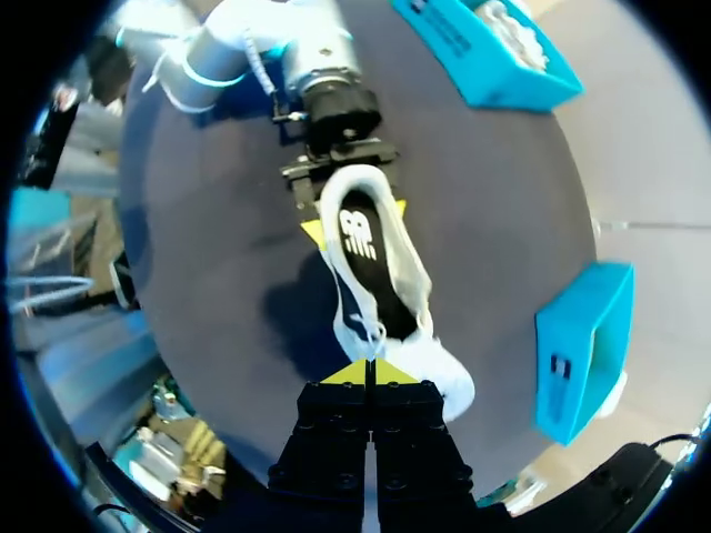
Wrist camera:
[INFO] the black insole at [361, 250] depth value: 26.1 centimetres
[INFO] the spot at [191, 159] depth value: 24.0 centimetres
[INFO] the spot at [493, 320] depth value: 35.2 centimetres
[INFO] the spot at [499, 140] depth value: 32.9 centimetres
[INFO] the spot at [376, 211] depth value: 25.8 centimetres
